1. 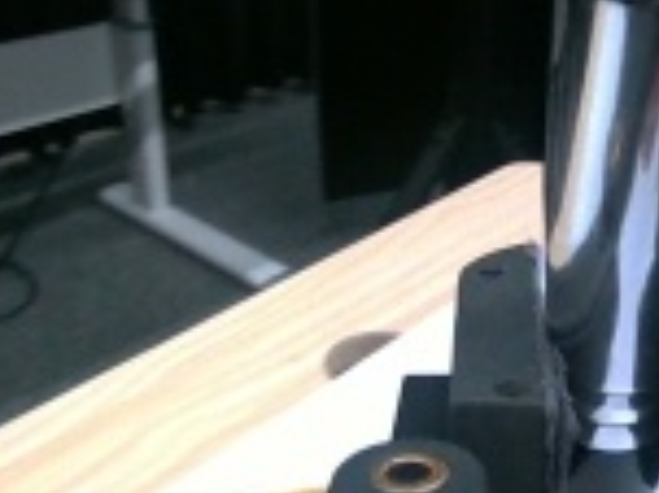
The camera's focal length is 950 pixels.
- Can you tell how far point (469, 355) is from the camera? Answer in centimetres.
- about 8 centimetres
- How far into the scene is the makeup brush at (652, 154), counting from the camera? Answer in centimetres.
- about 7 centimetres
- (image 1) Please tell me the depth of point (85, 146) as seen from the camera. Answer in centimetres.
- about 224 centimetres
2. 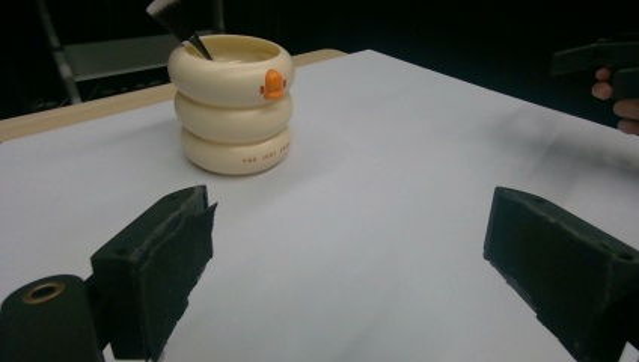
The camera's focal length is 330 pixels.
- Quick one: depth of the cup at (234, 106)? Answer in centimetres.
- about 25 centimetres
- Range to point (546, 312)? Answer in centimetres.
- about 8 centimetres
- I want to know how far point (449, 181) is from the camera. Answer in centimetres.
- about 33 centimetres
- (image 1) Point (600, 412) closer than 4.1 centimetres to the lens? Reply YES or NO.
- NO
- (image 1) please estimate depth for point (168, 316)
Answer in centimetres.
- about 166 centimetres
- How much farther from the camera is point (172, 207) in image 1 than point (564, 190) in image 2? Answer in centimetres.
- 156 centimetres
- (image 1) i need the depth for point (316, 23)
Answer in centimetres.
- about 152 centimetres
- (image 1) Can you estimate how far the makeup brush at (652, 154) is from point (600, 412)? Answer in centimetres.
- about 3 centimetres
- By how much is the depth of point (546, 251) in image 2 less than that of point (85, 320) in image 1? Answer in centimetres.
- 158 centimetres
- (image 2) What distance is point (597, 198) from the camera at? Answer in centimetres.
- about 33 centimetres
